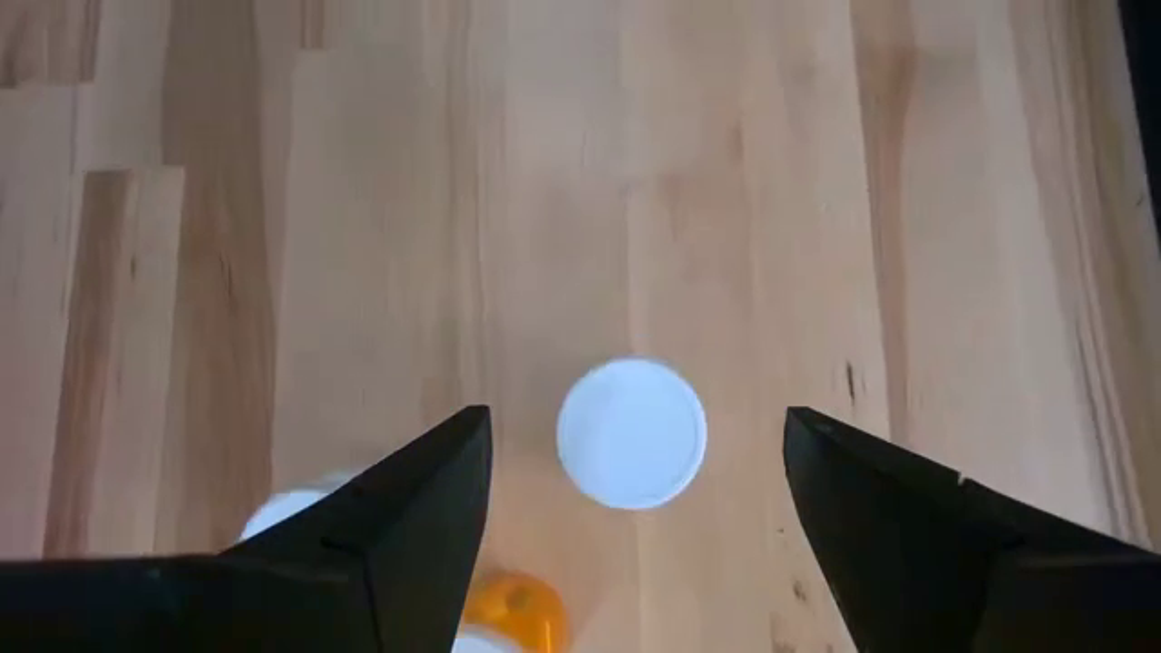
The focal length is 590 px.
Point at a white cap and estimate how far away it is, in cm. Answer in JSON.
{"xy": [630, 425], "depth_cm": 13.6}
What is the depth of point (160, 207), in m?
0.23
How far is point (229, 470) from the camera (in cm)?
21.5
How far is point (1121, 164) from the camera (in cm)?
20.2
